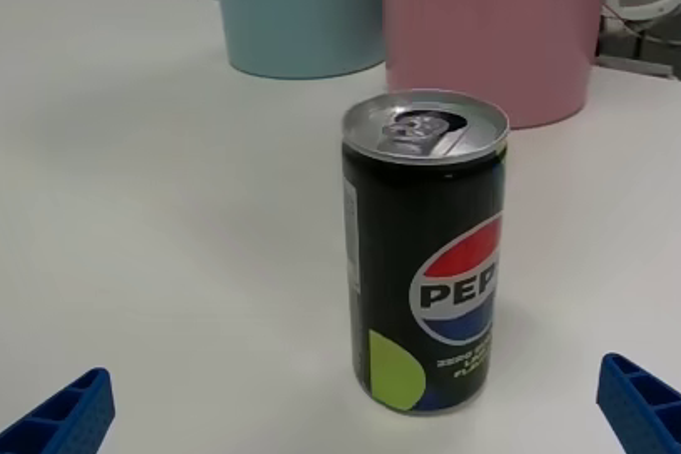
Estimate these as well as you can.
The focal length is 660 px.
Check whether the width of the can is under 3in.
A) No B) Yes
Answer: B
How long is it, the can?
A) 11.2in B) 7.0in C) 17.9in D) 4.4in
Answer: D
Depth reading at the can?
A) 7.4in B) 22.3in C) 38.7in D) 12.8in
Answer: A
